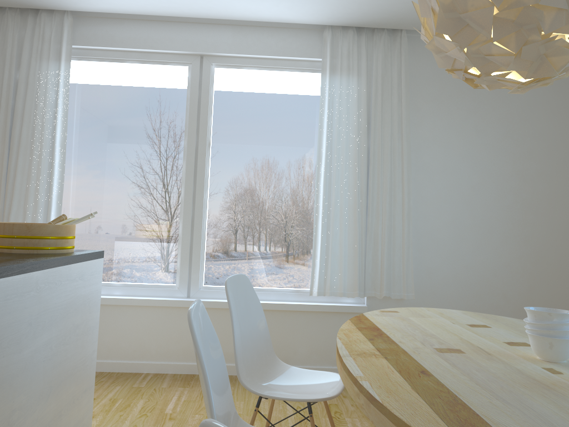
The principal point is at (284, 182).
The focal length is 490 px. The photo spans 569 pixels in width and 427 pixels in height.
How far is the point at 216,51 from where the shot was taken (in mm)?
3891

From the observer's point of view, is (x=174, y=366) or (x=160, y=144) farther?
(x=160, y=144)

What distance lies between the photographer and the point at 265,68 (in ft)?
13.0

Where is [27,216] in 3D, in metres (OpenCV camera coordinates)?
(-1.89, 0.25, 3.61)

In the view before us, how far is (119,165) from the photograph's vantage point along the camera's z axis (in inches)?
152

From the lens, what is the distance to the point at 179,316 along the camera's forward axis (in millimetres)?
3700

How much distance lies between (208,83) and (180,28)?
1.58ft

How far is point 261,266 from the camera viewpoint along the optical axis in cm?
385

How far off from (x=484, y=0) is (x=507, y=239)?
2.91 meters

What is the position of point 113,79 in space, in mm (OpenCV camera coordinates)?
(-1370, -824, 3929)

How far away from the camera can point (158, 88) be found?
394cm

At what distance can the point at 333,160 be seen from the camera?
3796mm

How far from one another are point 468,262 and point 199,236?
2100 millimetres

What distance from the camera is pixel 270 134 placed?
3.95 m

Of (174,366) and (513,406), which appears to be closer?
(513,406)

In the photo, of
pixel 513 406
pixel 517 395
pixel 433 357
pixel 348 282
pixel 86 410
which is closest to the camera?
pixel 513 406

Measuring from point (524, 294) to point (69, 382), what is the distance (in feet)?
10.7

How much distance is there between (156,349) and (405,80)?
280cm

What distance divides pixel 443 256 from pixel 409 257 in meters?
0.30

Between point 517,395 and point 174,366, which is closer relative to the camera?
point 517,395

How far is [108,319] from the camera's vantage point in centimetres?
367

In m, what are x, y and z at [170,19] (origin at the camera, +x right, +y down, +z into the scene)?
(-0.90, -1.29, 3.89)

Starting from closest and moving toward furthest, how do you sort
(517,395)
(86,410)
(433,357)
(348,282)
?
(517,395) < (433,357) < (86,410) < (348,282)
